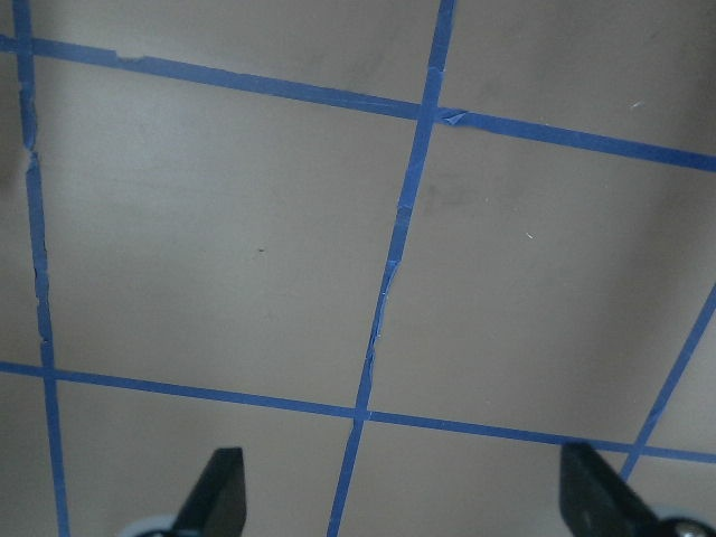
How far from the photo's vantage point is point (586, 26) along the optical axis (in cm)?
30.0

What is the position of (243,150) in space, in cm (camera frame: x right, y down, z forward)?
(-7.3, -7.6, 32.8)

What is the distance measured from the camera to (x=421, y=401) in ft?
1.343

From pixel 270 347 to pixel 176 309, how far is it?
7.3cm

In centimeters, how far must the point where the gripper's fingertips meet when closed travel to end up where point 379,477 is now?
30.6

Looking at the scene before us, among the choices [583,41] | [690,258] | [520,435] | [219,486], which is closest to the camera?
[219,486]

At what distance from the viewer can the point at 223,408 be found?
1.349 feet

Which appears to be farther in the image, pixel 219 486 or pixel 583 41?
pixel 583 41

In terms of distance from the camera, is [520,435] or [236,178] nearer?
[236,178]

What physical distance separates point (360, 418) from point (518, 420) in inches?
5.00

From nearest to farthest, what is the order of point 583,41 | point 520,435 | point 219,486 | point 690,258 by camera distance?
1. point 219,486
2. point 583,41
3. point 690,258
4. point 520,435

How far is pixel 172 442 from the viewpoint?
1.394 feet

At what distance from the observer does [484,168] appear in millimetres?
334

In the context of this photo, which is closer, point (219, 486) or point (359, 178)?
point (219, 486)

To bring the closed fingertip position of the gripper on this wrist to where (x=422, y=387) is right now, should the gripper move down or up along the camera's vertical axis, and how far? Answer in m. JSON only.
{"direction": "down", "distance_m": 0.034}

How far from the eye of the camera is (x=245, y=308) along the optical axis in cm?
37.4

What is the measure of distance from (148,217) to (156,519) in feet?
0.937

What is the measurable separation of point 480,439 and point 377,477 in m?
0.093

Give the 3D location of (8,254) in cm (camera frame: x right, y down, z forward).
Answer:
(-24.1, -1.1, 35.5)

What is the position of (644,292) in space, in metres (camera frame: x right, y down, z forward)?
(0.205, 0.016, 0.371)

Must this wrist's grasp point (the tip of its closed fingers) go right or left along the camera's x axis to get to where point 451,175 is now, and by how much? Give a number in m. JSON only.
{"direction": "right", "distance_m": 0.047}

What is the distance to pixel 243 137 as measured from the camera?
1.064 feet

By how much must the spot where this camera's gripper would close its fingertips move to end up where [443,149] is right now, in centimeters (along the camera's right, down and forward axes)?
(4.1, -13.4, 16.8)

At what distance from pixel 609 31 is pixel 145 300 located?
34.5 cm

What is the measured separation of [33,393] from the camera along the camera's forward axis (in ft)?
1.324

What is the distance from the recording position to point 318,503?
0.455 metres

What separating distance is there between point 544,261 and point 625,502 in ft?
0.868
